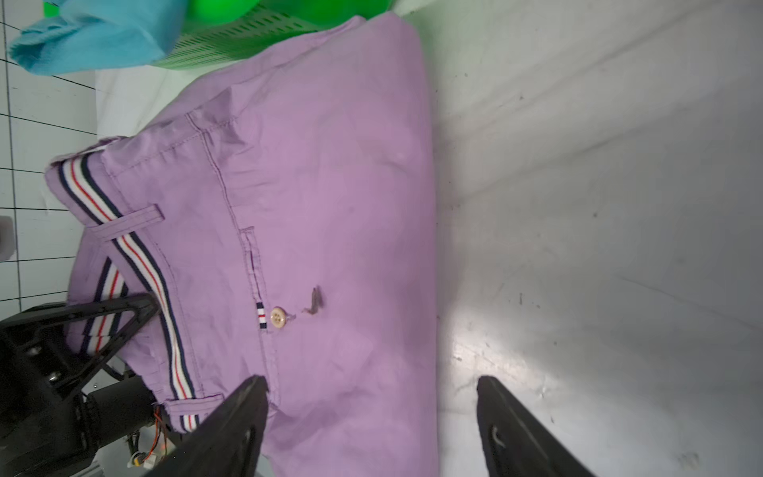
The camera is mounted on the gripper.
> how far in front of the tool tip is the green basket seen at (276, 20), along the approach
Looks like 11.5cm.
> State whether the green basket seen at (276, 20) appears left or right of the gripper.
Left, judging by the image.
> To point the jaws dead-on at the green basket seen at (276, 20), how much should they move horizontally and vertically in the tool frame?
Shift 5.5cm to the left and 12.2cm up.
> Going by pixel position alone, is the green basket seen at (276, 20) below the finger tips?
No.
